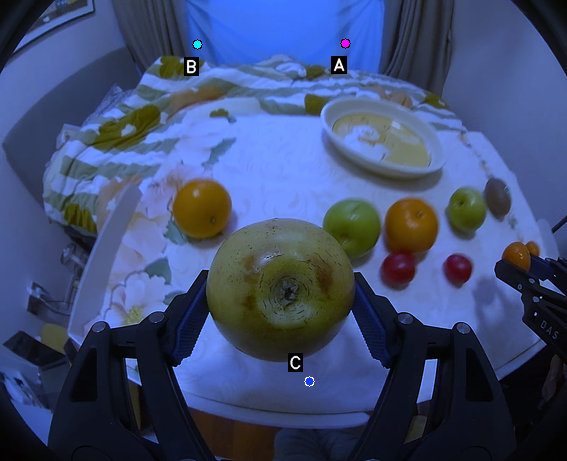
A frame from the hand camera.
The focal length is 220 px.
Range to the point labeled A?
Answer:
1082 mm
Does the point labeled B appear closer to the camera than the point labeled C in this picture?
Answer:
no
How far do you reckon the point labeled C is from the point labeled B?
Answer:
1776 mm
